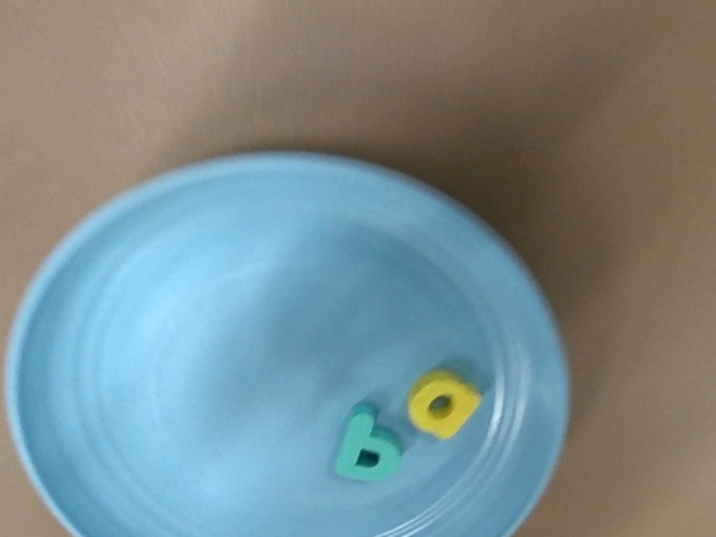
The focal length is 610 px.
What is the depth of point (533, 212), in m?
0.216
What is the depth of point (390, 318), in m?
0.222
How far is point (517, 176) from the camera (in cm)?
21.0
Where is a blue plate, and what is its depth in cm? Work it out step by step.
Pixel: (130, 382)
Endpoints: (7, 389), (569, 389)
Size in pixels = 569 - 7 = 562 px
Physical size ≈ 19.4 cm
Distance = focal length × physical size / size in pixels = 610 × 19.4 / 562 = 21.1 cm
